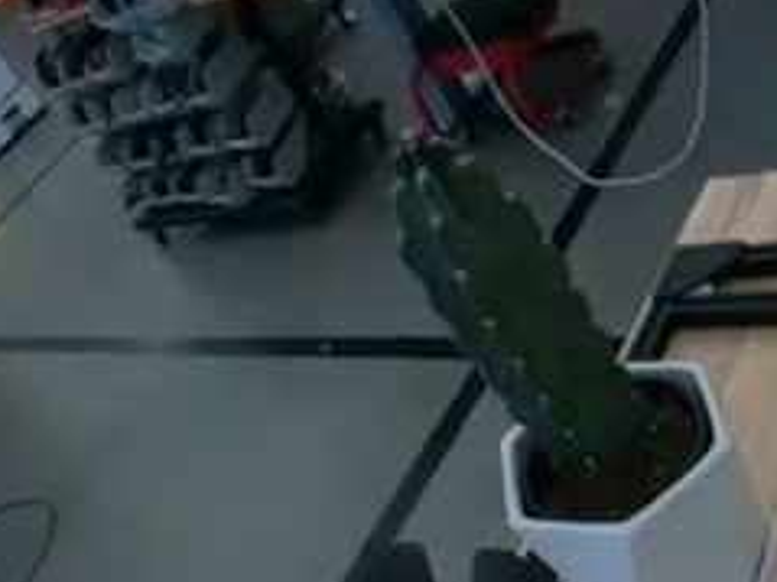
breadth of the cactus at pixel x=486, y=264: 59 mm
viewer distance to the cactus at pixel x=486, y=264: 490 mm
